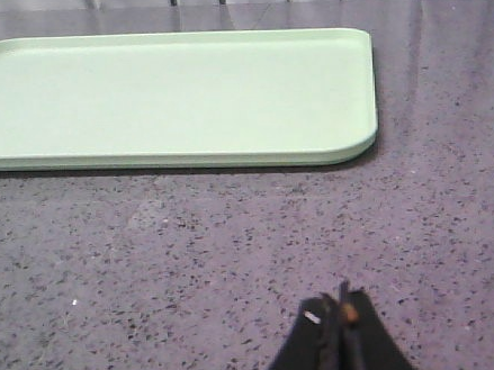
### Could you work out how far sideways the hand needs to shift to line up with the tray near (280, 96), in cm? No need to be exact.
left: 4

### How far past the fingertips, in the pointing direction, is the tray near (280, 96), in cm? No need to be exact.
32

